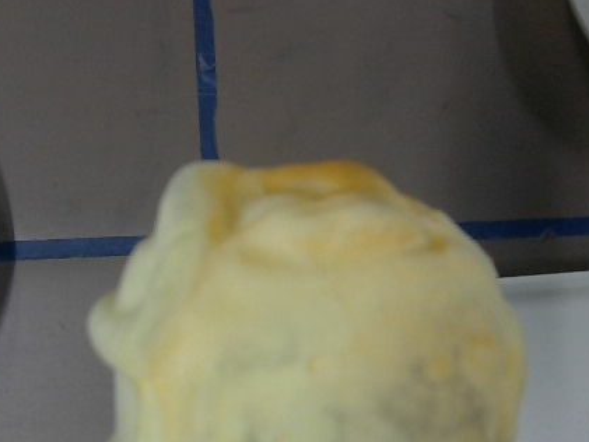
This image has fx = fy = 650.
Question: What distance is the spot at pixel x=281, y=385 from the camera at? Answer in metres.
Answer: Roughly 0.108 m.

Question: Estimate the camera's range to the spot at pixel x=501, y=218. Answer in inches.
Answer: It's roughly 13.9 in from the lens.

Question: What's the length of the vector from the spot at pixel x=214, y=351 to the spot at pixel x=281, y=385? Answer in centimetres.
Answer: Roughly 1.3 cm in a straight line.

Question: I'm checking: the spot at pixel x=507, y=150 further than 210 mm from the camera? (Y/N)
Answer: Y

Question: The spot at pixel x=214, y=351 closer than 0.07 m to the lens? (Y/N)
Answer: N

